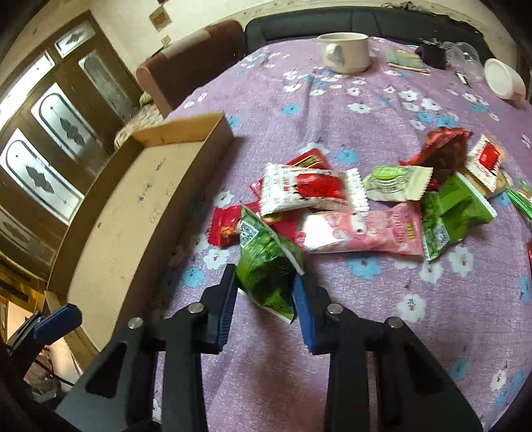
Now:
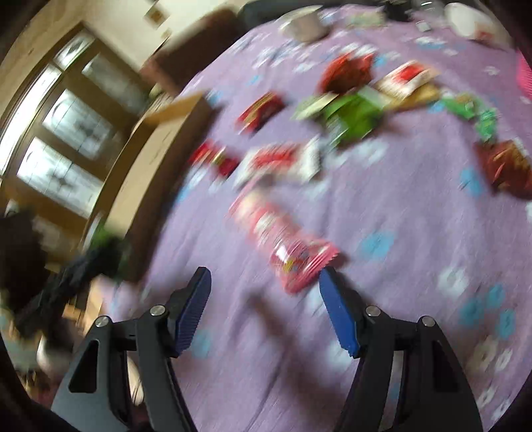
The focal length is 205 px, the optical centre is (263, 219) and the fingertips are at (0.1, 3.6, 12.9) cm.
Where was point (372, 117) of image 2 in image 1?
[475, 221]
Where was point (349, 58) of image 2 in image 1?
[459, 134]
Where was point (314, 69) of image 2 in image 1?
[376, 115]
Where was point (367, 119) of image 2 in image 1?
[468, 221]
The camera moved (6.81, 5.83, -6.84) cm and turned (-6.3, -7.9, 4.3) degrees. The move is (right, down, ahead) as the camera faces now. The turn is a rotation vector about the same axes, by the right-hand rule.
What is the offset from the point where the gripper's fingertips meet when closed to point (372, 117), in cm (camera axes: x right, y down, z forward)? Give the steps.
Match in image 1: (475, 221)
Lens distortion: too large to triangulate
Estimated depth: about 12.9 cm
Right of the camera: about 8.5 cm
Down from the camera: about -7.9 cm
From the fingertips = (right, down, depth) - fingertips = (8.5, -7.9, 12.9) - (0.1, 3.6, 12.9) = (8.4, -11.5, 0.0) cm
Between the fingers? no
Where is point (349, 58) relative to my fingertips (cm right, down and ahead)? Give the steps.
Match in image 1: (459, 134)
Lens distortion: too large to triangulate
Estimated depth: about 12.5 cm
Right of the camera: about 7.5 cm
Down from the camera: about -13.9 cm
From the fingertips = (right, down, depth) - fingertips = (7.5, -13.9, 12.5) - (0.1, 3.6, 12.9) = (7.4, -17.5, -0.4) cm
Between the fingers? no
